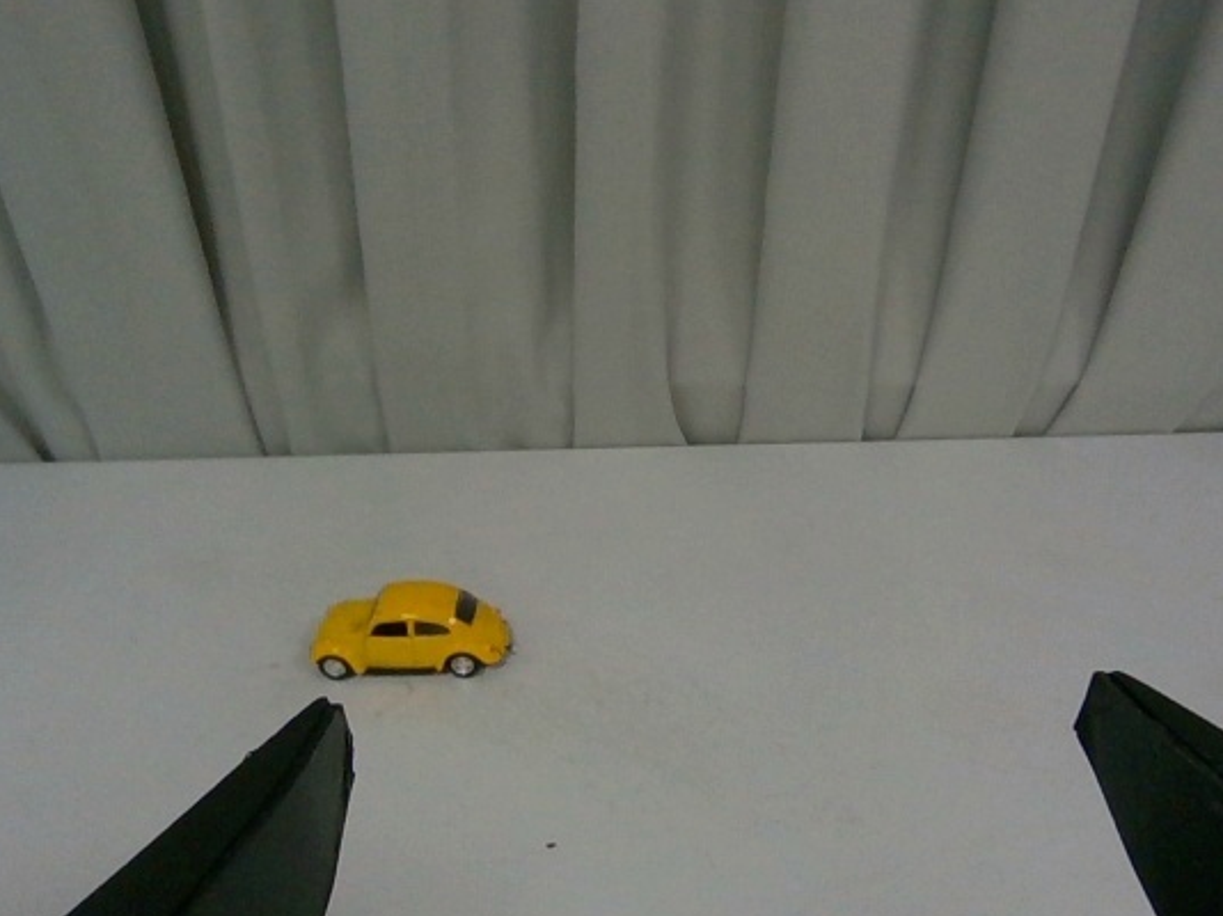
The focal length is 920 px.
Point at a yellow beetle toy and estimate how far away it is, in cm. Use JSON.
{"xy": [411, 635], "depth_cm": 46.1}
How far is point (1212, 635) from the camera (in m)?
0.512
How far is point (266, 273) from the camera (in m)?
0.593
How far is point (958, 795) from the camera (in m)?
0.416
